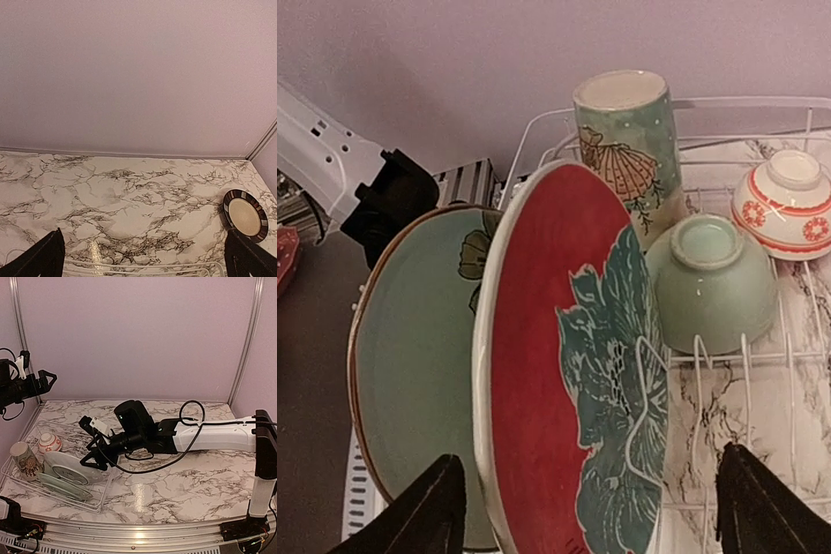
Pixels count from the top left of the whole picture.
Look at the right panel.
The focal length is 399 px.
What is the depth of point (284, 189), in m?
0.703
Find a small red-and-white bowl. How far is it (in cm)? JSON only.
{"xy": [789, 202], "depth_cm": 29.4}
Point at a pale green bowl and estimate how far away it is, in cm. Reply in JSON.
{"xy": [715, 283], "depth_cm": 26.0}
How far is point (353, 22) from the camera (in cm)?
37.0
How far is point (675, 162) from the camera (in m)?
0.309
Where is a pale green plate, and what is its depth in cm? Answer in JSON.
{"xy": [414, 346], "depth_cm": 17.2}
